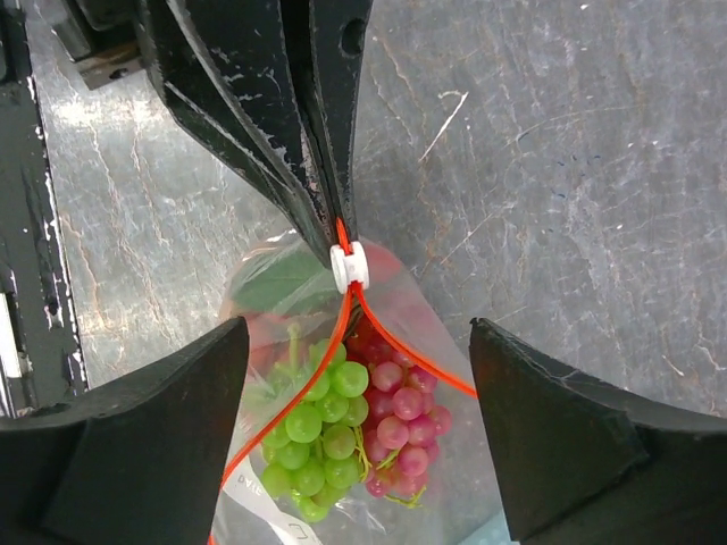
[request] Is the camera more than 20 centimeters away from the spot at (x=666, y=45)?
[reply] yes
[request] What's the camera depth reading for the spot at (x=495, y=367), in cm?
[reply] 12.0 centimeters
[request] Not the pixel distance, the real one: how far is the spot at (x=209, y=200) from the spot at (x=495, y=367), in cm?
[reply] 29.4 centimeters
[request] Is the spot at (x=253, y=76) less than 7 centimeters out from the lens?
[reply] no
